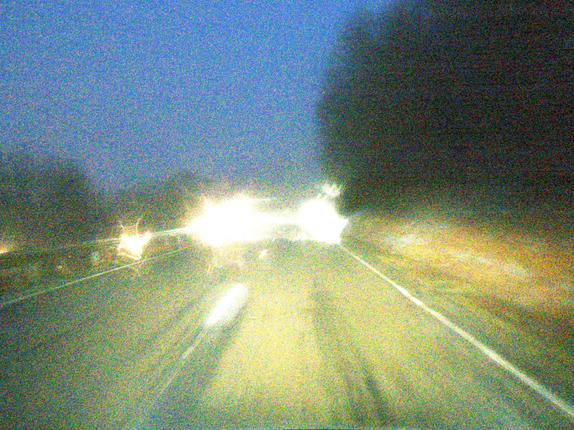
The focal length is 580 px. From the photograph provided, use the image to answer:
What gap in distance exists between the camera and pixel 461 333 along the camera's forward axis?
7.80 metres

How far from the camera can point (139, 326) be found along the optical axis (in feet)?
25.8

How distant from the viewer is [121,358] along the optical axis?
620 cm

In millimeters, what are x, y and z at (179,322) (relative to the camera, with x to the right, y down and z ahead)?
(-1498, 1431, 8147)

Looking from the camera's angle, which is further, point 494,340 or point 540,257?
point 540,257

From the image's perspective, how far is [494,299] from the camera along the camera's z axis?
32.0 ft

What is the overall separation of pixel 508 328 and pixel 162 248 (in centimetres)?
1923

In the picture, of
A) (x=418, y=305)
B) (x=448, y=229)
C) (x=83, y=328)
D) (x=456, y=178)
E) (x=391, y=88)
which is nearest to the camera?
(x=83, y=328)

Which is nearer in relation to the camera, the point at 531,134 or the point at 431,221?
the point at 531,134

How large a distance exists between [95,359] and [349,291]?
6287 millimetres

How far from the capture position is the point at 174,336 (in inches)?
287

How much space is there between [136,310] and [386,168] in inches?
1483

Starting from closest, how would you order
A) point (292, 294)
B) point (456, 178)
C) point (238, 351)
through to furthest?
point (238, 351) → point (292, 294) → point (456, 178)

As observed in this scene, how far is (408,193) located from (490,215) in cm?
1787

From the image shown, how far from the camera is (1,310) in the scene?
9.33 m

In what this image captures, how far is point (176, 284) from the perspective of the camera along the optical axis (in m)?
12.3

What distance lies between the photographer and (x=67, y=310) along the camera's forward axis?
9168 mm

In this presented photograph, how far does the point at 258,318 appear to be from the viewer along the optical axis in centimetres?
871

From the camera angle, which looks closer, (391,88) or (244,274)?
(244,274)

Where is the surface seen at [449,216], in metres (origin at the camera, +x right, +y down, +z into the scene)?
(5.80, 0.07, 20.47)

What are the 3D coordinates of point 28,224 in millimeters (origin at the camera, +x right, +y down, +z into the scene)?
(-28257, 1008, 64696)

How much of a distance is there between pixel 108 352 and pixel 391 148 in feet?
107

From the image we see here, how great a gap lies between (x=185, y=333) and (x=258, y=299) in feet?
10.6
